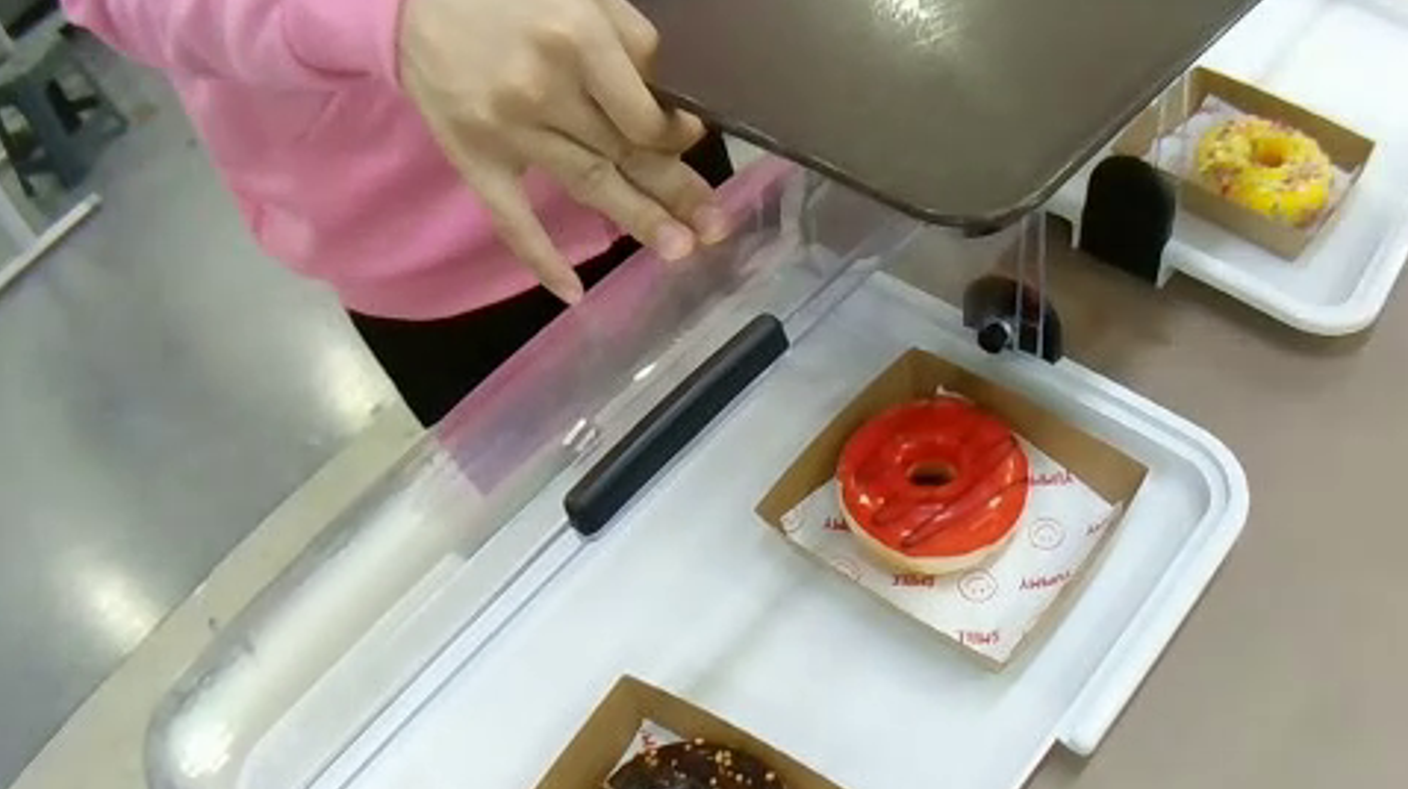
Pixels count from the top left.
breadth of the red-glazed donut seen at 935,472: 3 in
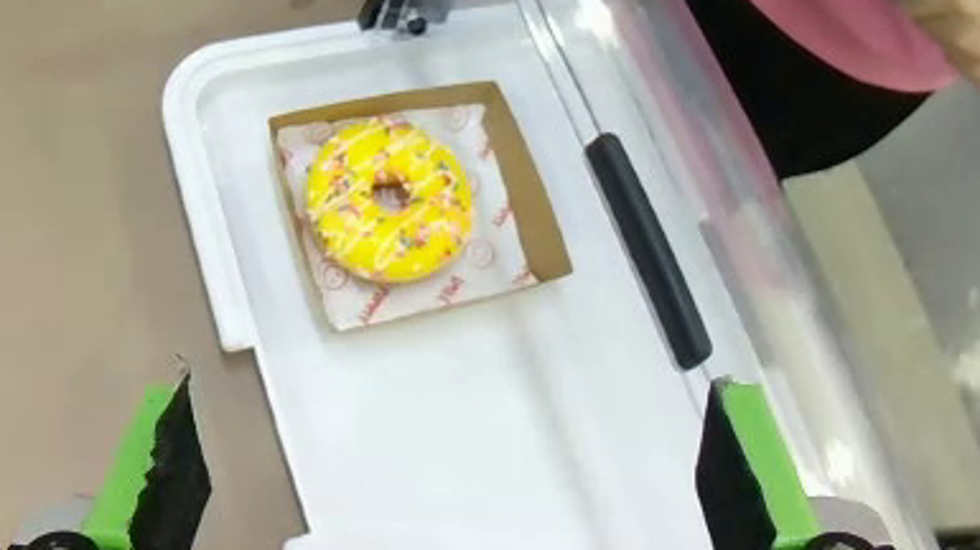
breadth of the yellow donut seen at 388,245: 4 in
